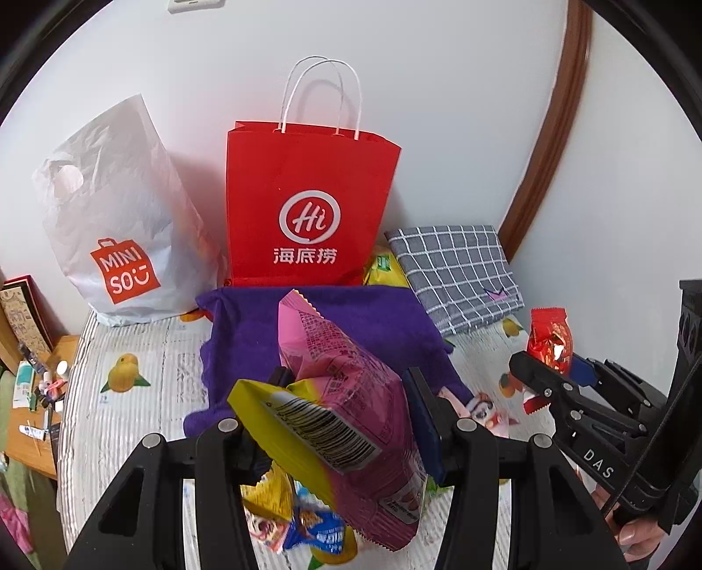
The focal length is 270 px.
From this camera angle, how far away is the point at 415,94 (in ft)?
1.179

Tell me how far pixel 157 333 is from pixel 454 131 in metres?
0.646

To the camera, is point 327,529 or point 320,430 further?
point 327,529

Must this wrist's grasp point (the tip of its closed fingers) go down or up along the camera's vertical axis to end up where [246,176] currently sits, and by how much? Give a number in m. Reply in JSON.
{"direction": "up", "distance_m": 0.189}

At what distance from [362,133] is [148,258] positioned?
0.377 metres

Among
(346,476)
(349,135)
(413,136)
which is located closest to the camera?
(346,476)

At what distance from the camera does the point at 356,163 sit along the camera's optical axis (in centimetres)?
31.5

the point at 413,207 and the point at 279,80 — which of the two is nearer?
the point at 279,80

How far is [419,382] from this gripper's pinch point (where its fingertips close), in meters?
0.043

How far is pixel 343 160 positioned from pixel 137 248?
28.3 cm

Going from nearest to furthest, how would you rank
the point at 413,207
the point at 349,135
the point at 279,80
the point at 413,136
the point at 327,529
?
the point at 327,529 < the point at 279,80 < the point at 349,135 < the point at 413,136 < the point at 413,207

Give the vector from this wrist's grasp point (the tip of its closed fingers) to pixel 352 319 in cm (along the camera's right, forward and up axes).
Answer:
(0.9, 31.0, 1.0)

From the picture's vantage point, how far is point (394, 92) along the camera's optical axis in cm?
35.2

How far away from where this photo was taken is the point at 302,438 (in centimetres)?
6.9

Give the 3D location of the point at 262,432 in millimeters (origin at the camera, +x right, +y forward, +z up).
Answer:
(-23, 66, -35)

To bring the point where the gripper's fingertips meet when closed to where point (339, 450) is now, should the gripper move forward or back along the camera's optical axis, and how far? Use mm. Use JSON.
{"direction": "back", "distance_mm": 58}

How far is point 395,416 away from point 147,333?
0.405 m

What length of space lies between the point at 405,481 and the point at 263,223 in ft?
1.109

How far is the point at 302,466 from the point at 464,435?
0.049 meters

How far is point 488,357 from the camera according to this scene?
45.0 centimetres

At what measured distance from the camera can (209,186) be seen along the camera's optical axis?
0.377m

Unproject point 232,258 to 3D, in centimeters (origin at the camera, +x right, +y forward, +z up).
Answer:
(-16.6, 36.7, 6.7)

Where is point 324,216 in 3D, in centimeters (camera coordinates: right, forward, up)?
(-3.1, 35.6, 12.1)

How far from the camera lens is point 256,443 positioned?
7.2cm

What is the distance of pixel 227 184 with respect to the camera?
0.283 m

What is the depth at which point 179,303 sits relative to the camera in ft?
1.145

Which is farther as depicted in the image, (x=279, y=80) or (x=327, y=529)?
(x=279, y=80)
